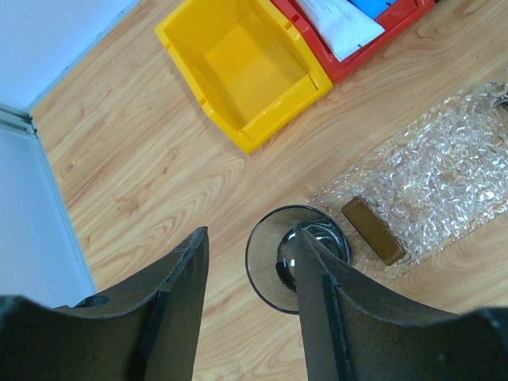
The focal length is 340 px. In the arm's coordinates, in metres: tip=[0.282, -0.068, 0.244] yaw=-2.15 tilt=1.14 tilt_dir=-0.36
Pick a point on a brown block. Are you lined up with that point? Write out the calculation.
Brown block: at (370, 226)
Spot straight below the gripper: (343, 251)
Offset right in the picture ≈ 0.036 m
Offset up in the picture ≈ 0.016 m
Picture right, in the arm's axes = (cos(yaw), sin(yaw)) = (cos(-2.15), sin(-2.15)) = (-0.547, -0.837)
Picture up, in the arm's axes = (-sin(yaw), cos(yaw)) = (0.837, -0.547)
Move = offset right × picture right + offset up × picture up = 0.036 × (-0.547, -0.837) + 0.016 × (0.837, -0.547) = (-0.006, -0.039) m
Goal = tip + move = (0.282, -0.068) + (-0.006, -0.039) = (0.276, -0.107) m
Distance to move = √((-0.006)² + (-0.039)²) = 0.039 m
Lined up (within 0.02 m)? 0.039 ≥ 0.02, so no
